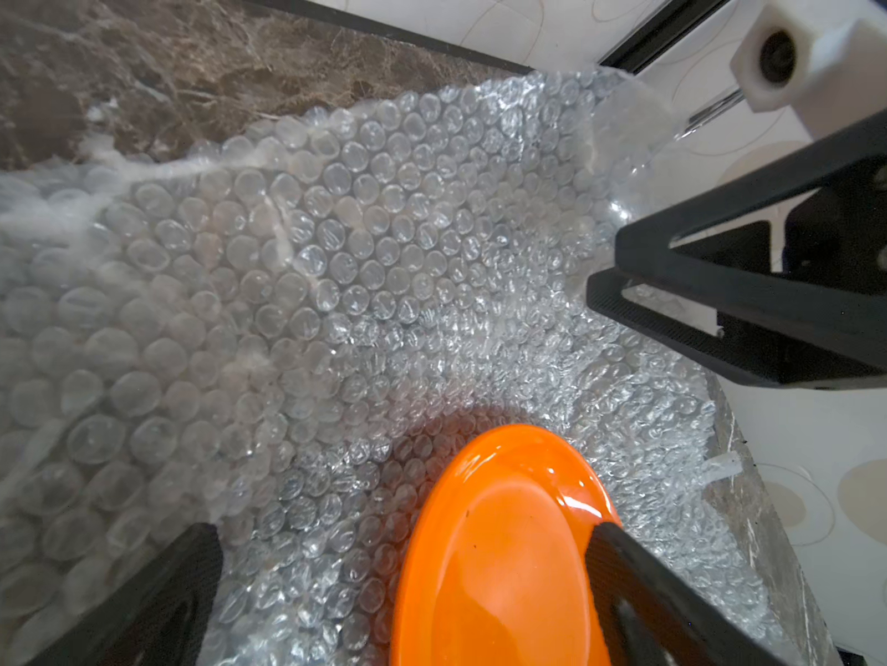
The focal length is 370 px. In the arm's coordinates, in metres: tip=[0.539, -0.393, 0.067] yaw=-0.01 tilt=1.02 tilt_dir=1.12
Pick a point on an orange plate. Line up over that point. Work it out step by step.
Orange plate: pixel (496, 602)
Spot straight below the gripper: (326, 534)
Gap right in the image: about 0.082 m
Gap up in the image: about -0.027 m
Image right, in the arm's axes = (cos(yaw), sin(yaw)) = (cos(-0.01), sin(-0.01)) = (1.000, -0.010)
Image up, in the arm's axes = (-sin(yaw), cos(yaw)) = (0.010, 1.000)
Move = gap right * image right + gap up * image up = 0.082 * (1.000, -0.010) + (-0.027) * (0.010, 1.000) = (0.082, -0.028) m
Goal = tip + move = (0.539, -0.393) + (0.082, -0.028) = (0.621, -0.421) m
Distance to move = sqrt(0.082^2 + (-0.028)^2) = 0.087 m
Lined up to begin with (within 0.02 m)? 0.087 >= 0.02, so no
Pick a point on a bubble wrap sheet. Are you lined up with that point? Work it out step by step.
Bubble wrap sheet: pixel (230, 336)
Spot straight below the gripper: (326, 534)
Gap right in the image: about -0.042 m
Gap up in the image: about 0.059 m
Image right, in the arm's axes = (cos(yaw), sin(yaw)) = (cos(-0.01), sin(-0.01)) = (1.000, -0.010)
Image up, in the arm's axes = (-sin(yaw), cos(yaw)) = (0.010, 1.000)
Move = gap right * image right + gap up * image up = -0.042 * (1.000, -0.010) + 0.059 * (0.010, 1.000) = (-0.041, 0.059) m
Goal = tip + move = (0.539, -0.393) + (-0.041, 0.059) = (0.498, -0.334) m
Distance to move = sqrt((-0.041)^2 + 0.059^2) = 0.072 m
Lined up (within 0.02 m)? 0.072 >= 0.02, so no
